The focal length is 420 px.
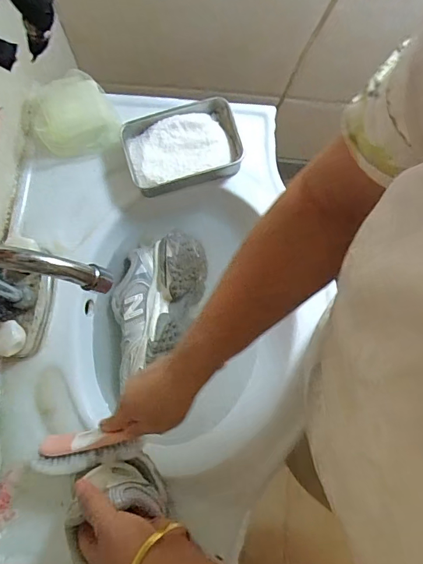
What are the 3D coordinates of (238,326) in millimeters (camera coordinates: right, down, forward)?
(23, 38, 361)

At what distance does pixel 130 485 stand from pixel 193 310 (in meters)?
0.246

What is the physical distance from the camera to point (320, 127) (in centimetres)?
90.5

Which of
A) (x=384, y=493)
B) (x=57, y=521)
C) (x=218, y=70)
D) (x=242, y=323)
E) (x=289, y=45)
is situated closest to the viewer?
(x=384, y=493)

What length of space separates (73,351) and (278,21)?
569 millimetres

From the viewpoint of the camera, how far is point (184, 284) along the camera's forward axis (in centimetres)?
55.8

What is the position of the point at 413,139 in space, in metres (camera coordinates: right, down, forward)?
(0.102, -0.072, 0.214)

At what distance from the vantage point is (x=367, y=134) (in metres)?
0.246

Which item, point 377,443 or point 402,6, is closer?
point 377,443

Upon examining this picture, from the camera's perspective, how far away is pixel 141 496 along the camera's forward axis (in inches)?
16.24

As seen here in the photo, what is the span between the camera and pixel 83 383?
1.775ft

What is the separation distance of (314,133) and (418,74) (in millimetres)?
763

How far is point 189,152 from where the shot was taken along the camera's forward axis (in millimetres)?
546

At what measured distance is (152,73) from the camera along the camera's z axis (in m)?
0.771

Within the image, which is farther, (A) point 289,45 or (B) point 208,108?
(A) point 289,45

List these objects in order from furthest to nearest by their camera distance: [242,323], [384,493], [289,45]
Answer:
[289,45] → [242,323] → [384,493]

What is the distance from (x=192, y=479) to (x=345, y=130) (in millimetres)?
406

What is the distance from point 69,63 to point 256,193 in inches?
16.97

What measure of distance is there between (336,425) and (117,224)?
1.372 ft

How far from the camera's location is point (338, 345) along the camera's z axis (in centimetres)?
25.9

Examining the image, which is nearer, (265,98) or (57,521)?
(57,521)

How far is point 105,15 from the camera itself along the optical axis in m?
0.661

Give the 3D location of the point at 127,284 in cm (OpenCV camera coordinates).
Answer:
(-11.2, 0.3, 56.6)
